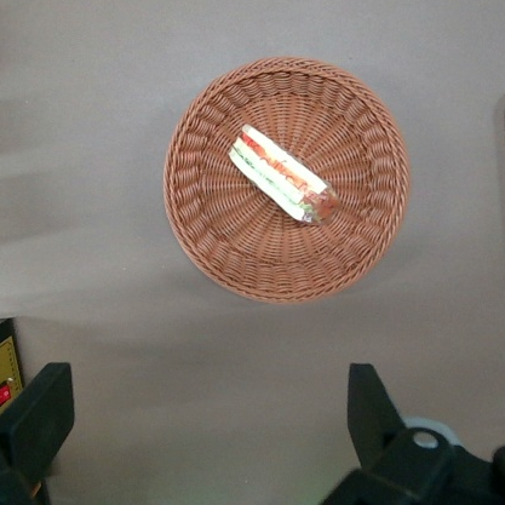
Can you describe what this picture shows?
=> A round reddish-brown woven basket holding a small packaged item sits on a plain grey surface, with dark gripper parts along the bottom of the view.
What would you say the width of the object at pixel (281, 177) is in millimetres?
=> ~50 millimeters
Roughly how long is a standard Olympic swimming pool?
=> 50 metres
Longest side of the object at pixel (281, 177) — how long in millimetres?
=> ~146 millimeters
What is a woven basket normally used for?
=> It is used for holding, storing or carrying things.
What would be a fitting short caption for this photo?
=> Wrapped item in a round wicker basket
